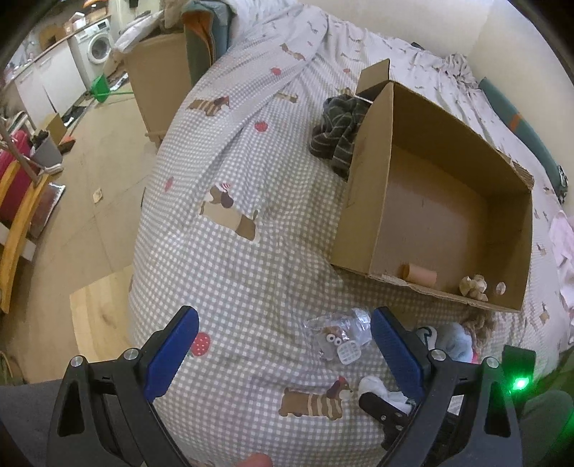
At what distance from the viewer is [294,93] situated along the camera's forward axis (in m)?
0.358

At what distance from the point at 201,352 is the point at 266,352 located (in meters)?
0.060

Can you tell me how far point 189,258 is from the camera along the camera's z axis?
211 mm

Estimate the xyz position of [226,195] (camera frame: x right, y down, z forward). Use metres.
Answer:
(-0.065, -0.055, 0.240)

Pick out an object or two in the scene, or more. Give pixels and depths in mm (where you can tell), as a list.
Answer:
- dark striped garment (337, 133): 264 mm
- cardboard tube (420, 275): 236 mm
- pink cloth (563, 237)
- open cardboard box (373, 201): 159 mm

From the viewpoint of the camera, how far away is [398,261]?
0.243 metres

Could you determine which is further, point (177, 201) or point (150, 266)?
point (177, 201)

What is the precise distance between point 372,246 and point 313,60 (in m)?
0.604

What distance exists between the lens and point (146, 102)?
0.599 meters

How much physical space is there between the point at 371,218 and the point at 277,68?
40.3 cm

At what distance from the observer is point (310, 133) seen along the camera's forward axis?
31.6cm

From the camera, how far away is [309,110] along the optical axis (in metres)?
0.342

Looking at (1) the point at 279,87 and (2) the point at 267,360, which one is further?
(1) the point at 279,87

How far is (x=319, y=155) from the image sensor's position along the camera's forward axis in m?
0.299

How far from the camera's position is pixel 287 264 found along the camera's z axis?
21.0 cm

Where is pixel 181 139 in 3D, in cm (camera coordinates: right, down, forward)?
(-16.0, -16.4, 28.9)

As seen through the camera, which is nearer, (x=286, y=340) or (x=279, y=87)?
(x=286, y=340)

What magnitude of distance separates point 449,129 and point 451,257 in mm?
176
